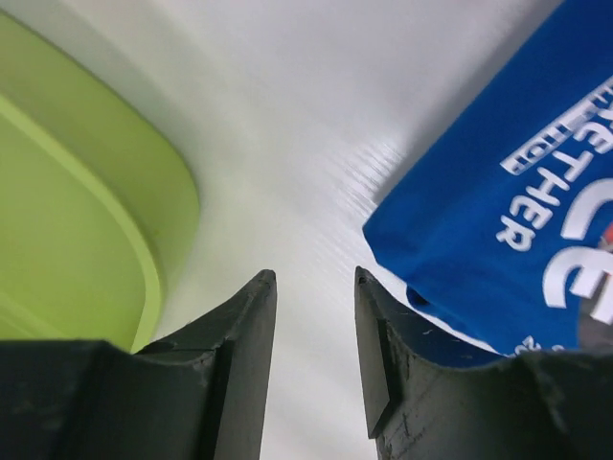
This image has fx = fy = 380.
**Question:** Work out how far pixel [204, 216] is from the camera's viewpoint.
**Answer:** 9.6 inches.

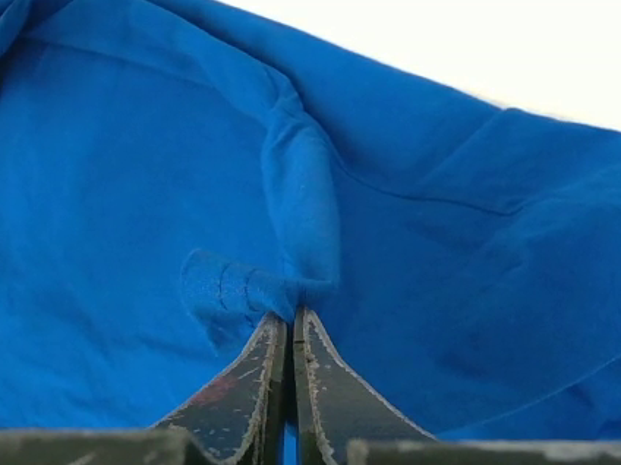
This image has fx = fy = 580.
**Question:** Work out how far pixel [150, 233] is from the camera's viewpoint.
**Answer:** 14.5 inches.

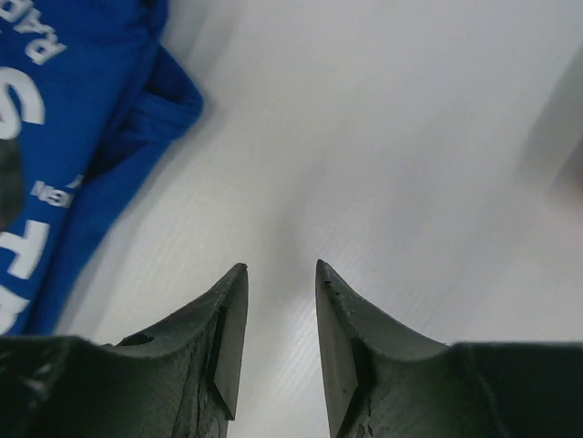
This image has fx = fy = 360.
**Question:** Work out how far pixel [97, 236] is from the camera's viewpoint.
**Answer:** 7.0 inches.

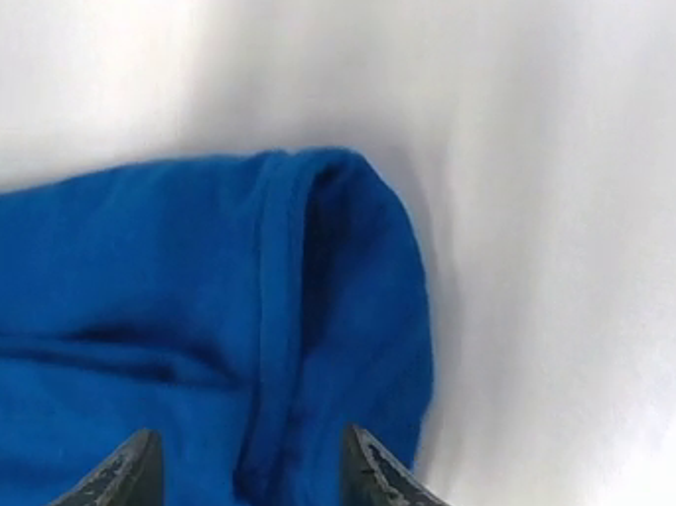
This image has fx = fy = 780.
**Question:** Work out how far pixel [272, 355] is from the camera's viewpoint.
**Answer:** 7.2 inches.

